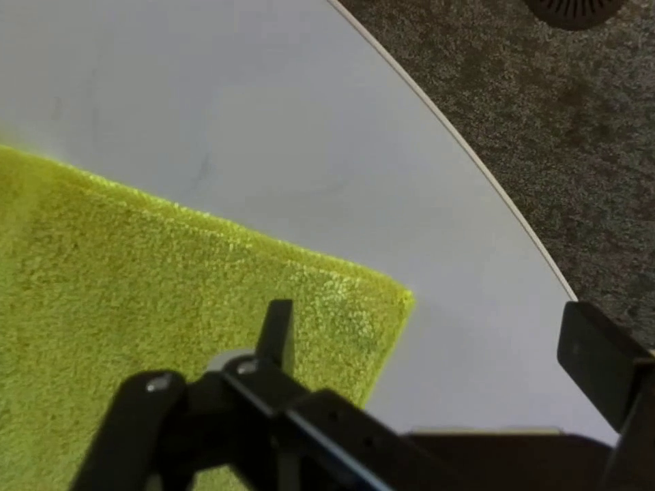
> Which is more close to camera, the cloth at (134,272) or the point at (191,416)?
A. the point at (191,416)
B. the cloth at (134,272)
A
